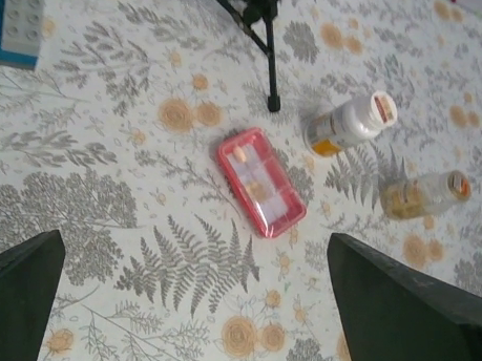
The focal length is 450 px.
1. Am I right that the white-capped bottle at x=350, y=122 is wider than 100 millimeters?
No
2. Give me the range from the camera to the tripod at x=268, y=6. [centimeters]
49.5 centimeters
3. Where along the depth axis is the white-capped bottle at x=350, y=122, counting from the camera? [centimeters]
49.2 centimeters
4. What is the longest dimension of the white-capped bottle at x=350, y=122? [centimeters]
10.3 centimeters
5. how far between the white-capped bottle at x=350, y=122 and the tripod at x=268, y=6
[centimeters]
15.5 centimeters
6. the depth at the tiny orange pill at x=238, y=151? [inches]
19.5 inches
